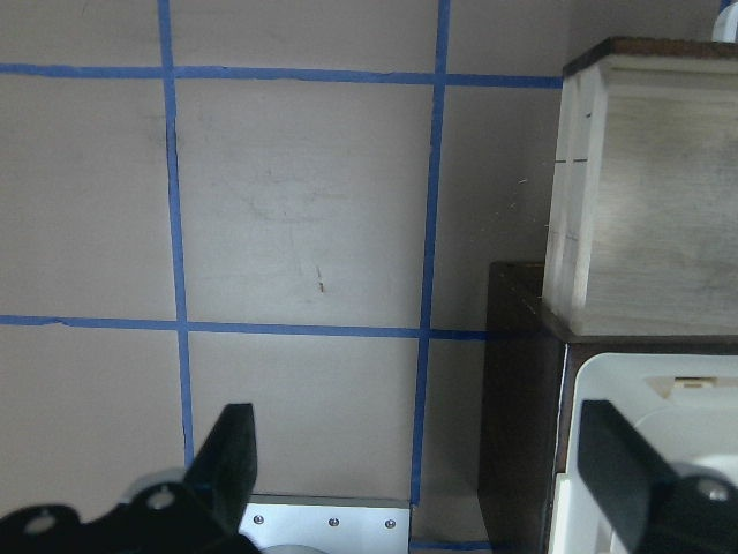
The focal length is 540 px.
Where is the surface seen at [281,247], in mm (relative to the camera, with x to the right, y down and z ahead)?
(-92, -26, 513)

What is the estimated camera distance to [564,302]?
0.362 m

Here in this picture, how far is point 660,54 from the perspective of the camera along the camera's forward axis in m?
0.293

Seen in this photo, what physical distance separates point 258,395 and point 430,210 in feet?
0.835

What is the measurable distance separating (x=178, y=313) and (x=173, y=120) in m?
0.183

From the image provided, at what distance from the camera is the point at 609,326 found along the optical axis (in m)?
0.394

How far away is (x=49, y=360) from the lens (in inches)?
21.43

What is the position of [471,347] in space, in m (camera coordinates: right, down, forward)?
(0.092, 0.072, 0.536)

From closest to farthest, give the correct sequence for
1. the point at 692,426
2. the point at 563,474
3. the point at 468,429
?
the point at 692,426 → the point at 563,474 → the point at 468,429

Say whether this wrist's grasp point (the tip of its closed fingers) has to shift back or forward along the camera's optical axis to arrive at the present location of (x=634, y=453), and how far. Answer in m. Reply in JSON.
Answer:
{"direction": "back", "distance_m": 0.046}

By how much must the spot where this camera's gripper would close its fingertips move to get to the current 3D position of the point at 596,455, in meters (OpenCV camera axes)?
(0.042, 0.005, -0.028)

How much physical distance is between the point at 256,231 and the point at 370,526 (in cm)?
33.1

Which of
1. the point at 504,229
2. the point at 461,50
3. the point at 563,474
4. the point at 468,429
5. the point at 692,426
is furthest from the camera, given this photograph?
the point at 468,429

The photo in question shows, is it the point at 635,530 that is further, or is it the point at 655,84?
the point at 655,84

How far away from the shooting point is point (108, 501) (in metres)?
0.584

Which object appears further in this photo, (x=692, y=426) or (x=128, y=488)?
(x=128, y=488)

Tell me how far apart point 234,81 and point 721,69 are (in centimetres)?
36.9

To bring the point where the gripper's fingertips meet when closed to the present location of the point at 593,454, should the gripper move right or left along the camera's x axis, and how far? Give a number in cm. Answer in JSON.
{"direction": "right", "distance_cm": 4.2}

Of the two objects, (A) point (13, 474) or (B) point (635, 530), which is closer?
(B) point (635, 530)

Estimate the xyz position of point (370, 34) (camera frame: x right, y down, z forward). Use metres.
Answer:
(-0.007, -0.208, 0.466)

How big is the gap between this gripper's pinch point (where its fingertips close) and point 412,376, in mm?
391

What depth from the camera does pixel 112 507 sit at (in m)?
0.580

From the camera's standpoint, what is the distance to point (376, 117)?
0.483m

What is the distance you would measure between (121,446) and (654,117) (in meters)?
0.577

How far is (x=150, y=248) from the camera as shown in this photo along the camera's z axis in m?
0.515

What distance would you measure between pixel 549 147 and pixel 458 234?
113 millimetres

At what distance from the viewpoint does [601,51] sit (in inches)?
12.10
